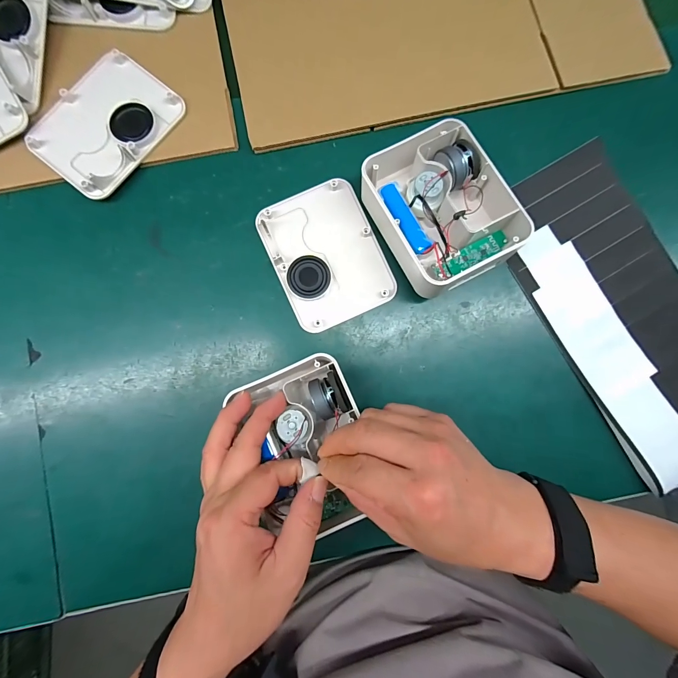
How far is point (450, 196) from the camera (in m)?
0.258
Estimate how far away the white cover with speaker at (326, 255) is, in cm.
30.6
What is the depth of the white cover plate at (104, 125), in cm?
30.5
